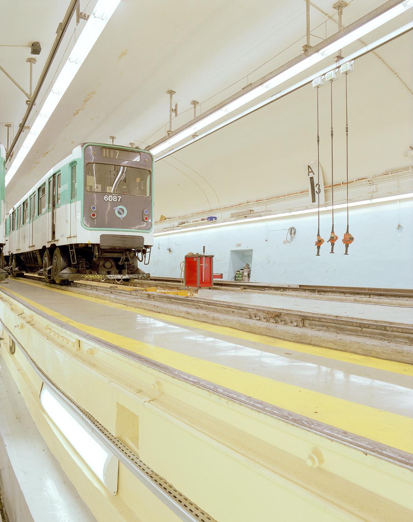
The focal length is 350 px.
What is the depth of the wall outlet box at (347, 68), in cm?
500.0
